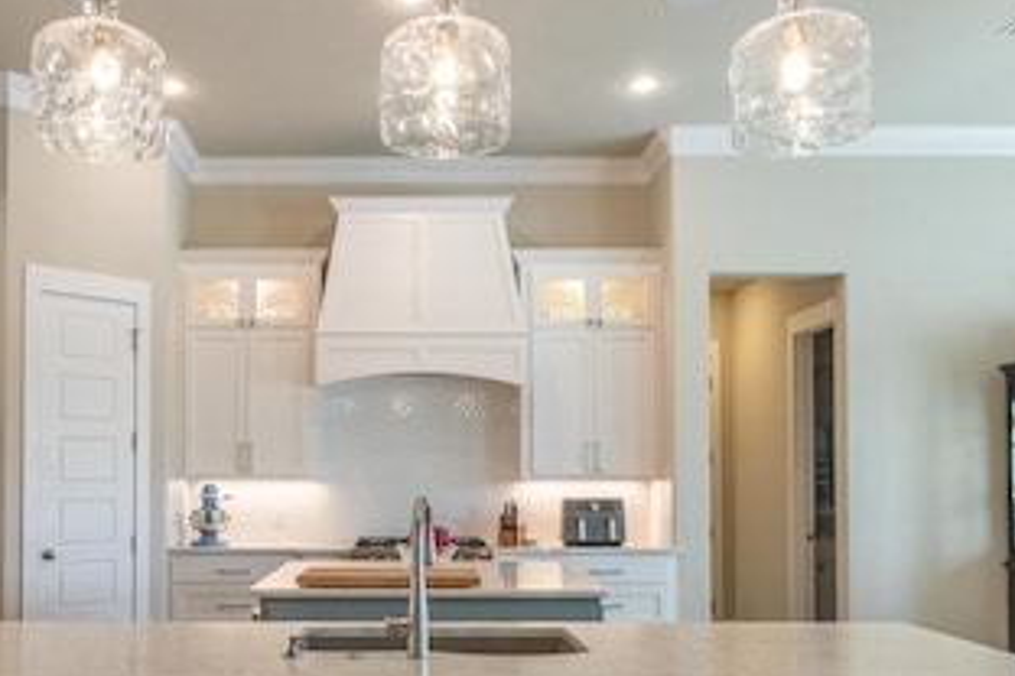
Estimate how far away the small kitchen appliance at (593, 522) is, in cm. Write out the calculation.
Edges: (561, 522), (626, 522)
True size ≈ 36.9 cm
Apparent size = 626 - 561 = 65 px
Focal length ≈ 1030 px
Distance = focal length × true size / apparent size = 1030 × 36.9 / 65 = 584.7 cm
